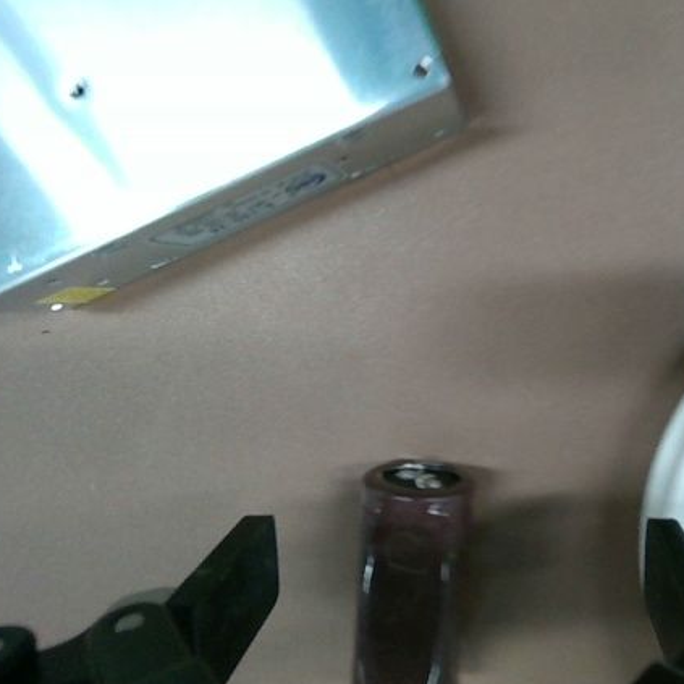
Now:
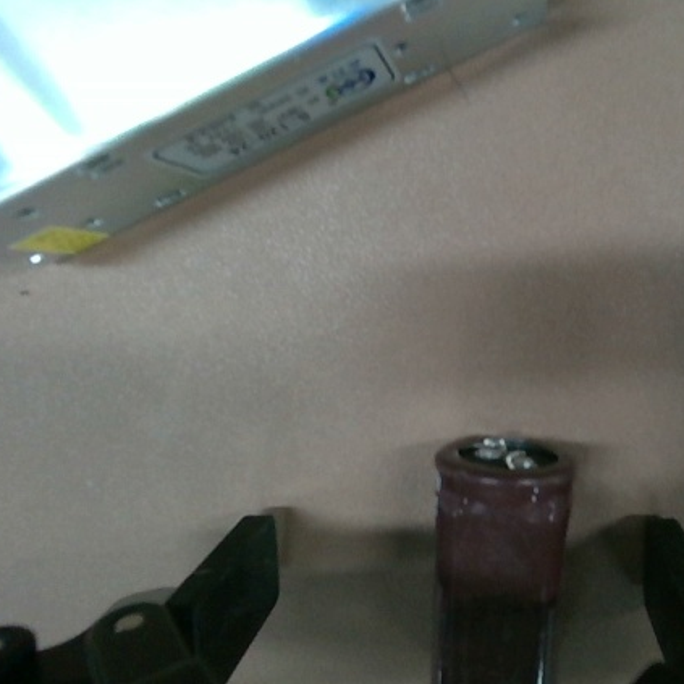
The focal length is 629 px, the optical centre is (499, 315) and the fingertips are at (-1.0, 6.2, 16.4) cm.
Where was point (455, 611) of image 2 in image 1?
[375, 595]
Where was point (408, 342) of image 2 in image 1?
[351, 381]
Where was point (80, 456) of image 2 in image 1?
[85, 465]
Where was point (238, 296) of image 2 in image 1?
[216, 341]
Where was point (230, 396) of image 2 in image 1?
[208, 421]
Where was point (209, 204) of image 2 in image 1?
[194, 266]
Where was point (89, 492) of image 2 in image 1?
[92, 494]
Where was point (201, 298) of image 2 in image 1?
[186, 341]
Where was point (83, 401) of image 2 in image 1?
[89, 421]
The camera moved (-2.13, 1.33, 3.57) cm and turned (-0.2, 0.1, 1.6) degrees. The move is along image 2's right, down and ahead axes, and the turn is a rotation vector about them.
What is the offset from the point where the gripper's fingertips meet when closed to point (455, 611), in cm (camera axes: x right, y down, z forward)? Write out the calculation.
Match in image 1: (375, 595)
Lens distortion: small
With the camera's turn undone = (375, 595) rotated by (0.2, -0.1, -1.6) degrees = (382, 596)
Parallax in x = 382 - 455 = -73 px
Pixels from centre = 382 - 499 = -117 px
Depth = (focal length * move right - pixels from centre * move ahead) / parallax = (629 * (-2.13) - (-117) * 3.57) / (-73) = (-1339.77 - (-417.69)) / (-73) = -922.08 / (-73) = 12.6 cm
Right of the camera = (x - centre x) * depth / focal length = (455 - 499) * 12.6 / 629 = -0.9 cm
Down from the camera = (y - centre y) * depth / focal length = (611 - 315) * 12.6 / 629 = 5.9 cm
From the fingertips = (right, down, depth) - fingertips = (-0.9, 5.9, 12.6) - (-1.0, 6.2, 16.4) = (0.1, -0.3, -3.8) cm
Is that point where the fingertips would close? maybe
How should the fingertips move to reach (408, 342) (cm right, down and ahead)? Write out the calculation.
Match in image 1: (351, 381)
Lens distortion: small
With the camera's turn undone = (351, 381) rotated by (0.2, -0.1, -1.6) degrees = (352, 383)
Parallax in x = 352 - 408 = -56 px
Pixels from centre = 352 - 499 = -147 px
Depth = (focal length * move right - pixels from centre * move ahead) / parallax = (629 * (-2.13) - (-147) * 3.57) / (-56) = (-1339.77 - (-524.79)) / (-56) = -814.98 / (-56) = 14.6 cm
Right of the camera = (x - centre x) * depth / focal length = (408 - 499) * 14.6 / 629 = -2.1 cm
Down from the camera = (y - centre y) * depth / focal length = (342 - 315) * 14.6 / 629 = 0.6 cm
From the fingertips = (right, down, depth) - fingertips = (-2.1, 0.6, 14.6) - (-1.0, 6.2, 16.4) = (-1.1, -5.6, -1.8) cm
Is that point where the fingertips would close? no
